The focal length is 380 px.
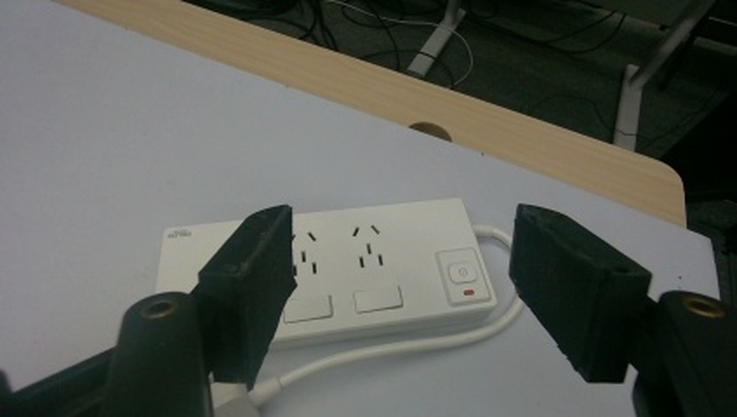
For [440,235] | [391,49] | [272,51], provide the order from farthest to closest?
1. [391,49]
2. [272,51]
3. [440,235]

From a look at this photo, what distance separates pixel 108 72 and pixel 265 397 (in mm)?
353

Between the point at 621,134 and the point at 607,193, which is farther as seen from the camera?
the point at 621,134

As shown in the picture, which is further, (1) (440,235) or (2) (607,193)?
(2) (607,193)

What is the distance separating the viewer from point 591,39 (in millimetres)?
1520

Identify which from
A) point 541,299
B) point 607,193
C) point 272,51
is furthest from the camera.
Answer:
point 272,51

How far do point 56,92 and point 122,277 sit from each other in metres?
0.219

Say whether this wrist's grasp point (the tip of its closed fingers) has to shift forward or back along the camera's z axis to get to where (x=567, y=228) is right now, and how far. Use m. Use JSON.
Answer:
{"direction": "back", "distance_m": 0.028}

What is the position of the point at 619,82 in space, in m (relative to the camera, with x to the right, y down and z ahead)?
(0.926, -0.461, 1.380)

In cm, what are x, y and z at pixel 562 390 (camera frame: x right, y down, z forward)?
(12.3, 11.6, 23.8)

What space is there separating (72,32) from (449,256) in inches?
18.00

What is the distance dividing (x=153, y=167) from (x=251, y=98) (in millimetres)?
110

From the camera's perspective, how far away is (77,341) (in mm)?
237

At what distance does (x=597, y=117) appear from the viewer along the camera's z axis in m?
1.271

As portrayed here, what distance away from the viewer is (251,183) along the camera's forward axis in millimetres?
310

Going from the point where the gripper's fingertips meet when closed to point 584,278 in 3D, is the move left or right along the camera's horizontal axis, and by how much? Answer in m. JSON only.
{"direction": "right", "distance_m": 0.033}

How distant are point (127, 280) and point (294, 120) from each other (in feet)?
0.613

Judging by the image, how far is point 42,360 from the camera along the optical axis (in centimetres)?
23.1

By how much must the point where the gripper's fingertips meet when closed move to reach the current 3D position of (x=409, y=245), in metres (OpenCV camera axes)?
(0.020, 0.020, 0.147)

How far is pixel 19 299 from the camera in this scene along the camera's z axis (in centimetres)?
25.0

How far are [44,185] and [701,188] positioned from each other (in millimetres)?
1265

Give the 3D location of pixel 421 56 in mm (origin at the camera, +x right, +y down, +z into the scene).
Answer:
(197, -557, 1389)

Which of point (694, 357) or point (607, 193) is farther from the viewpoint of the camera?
point (607, 193)

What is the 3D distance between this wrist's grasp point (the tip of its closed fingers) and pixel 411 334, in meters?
0.157

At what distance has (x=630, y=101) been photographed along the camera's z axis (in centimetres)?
127.1

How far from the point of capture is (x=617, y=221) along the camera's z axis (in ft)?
1.017

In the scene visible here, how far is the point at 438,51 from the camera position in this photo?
54.95 inches
